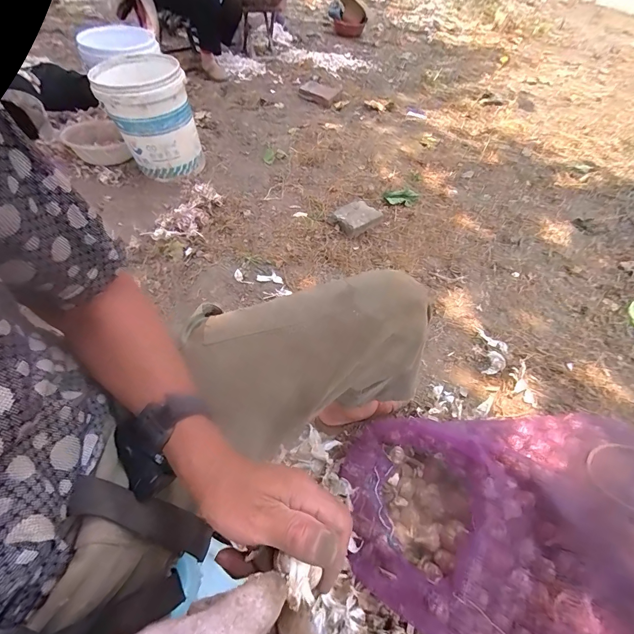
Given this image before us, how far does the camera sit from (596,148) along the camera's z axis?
5.505 feet

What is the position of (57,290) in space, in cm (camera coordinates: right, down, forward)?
(-21.6, -2.3, 28.3)

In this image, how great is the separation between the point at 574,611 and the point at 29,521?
754 millimetres

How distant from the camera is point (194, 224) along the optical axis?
122.4 centimetres

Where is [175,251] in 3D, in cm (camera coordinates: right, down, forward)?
(-48.8, -22.6, 116.2)

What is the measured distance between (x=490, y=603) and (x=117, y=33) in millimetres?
2194

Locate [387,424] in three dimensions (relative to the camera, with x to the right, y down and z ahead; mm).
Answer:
(166, 251, 783)

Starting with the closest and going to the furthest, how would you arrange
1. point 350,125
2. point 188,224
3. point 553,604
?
point 553,604 < point 188,224 < point 350,125

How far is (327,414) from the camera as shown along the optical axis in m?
0.773

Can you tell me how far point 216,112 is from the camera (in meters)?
1.735

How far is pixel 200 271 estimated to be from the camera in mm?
1119

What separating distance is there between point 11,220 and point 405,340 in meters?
0.360

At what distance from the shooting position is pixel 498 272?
1.139m

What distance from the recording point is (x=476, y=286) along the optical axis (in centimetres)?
109.7

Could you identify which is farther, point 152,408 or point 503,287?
point 503,287

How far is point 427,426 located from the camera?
77.2 centimetres

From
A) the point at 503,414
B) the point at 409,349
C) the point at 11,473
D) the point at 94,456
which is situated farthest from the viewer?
the point at 503,414

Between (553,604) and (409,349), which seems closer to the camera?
(409,349)

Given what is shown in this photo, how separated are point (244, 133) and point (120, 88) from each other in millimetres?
600

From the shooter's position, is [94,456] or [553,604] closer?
[94,456]

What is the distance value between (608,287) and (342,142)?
1232 millimetres

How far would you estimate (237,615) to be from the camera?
21.5cm

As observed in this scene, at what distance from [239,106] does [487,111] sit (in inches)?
57.04
